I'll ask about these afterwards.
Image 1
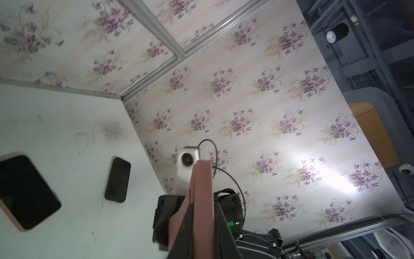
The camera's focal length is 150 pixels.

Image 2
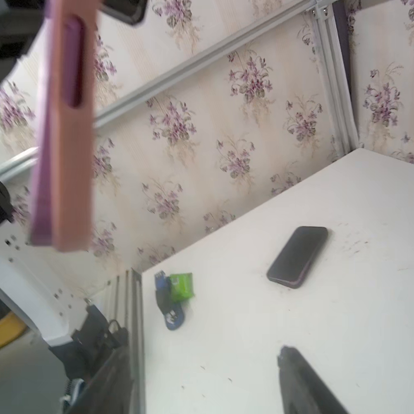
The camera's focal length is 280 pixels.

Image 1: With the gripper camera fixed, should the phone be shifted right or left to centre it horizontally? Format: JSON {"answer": "right"}
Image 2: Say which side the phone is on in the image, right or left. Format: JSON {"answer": "right"}
